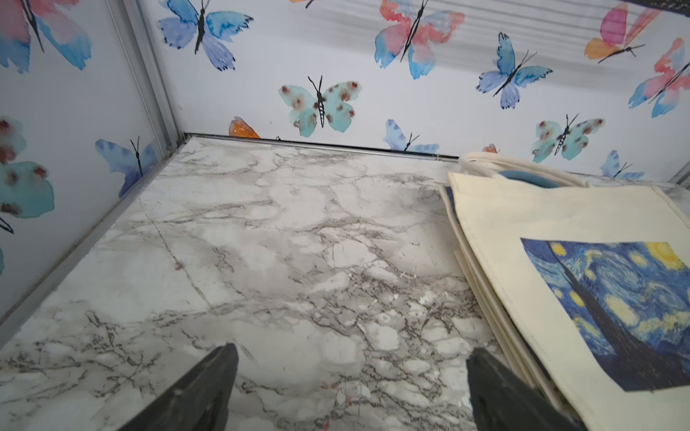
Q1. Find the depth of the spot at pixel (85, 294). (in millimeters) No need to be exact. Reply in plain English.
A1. The camera is 209 mm from the spot at pixel (85, 294).

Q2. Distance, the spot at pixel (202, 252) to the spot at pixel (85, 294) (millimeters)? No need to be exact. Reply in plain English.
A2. roughly 92 mm

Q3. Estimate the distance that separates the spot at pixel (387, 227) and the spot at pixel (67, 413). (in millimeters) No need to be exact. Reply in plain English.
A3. That's roughly 306 mm.

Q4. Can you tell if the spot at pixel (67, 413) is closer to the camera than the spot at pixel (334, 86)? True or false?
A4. true

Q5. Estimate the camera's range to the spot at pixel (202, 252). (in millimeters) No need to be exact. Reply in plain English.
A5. About 257 mm.

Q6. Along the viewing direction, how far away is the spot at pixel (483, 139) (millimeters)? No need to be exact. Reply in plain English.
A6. Its depth is about 532 mm.

